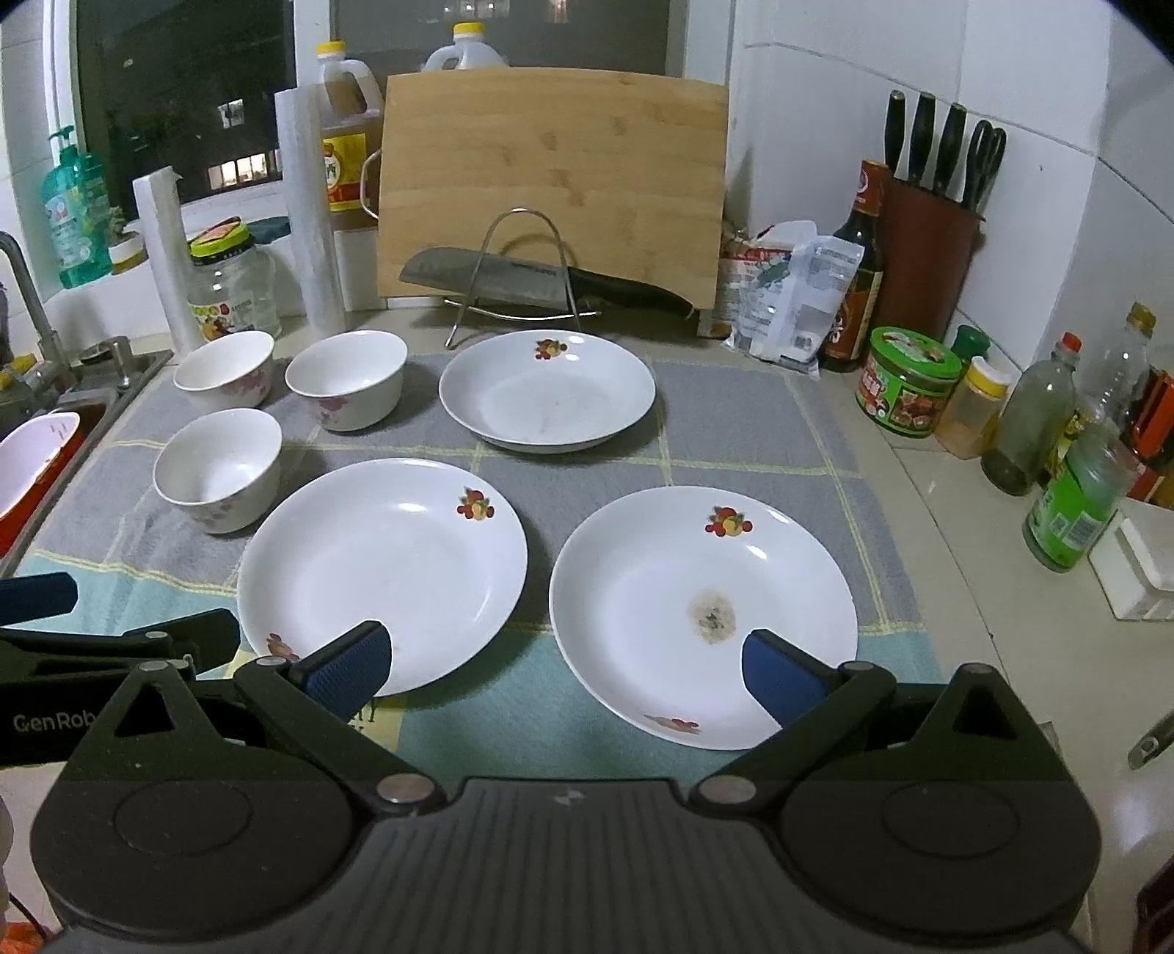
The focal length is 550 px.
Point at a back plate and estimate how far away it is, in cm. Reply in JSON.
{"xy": [547, 390], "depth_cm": 48.1}
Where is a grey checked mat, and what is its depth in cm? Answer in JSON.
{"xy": [734, 412], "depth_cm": 47.7}
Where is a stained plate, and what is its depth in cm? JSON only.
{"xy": [701, 613], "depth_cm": 31.3}
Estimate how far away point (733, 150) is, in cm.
52.6
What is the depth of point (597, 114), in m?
0.439
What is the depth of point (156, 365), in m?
0.529
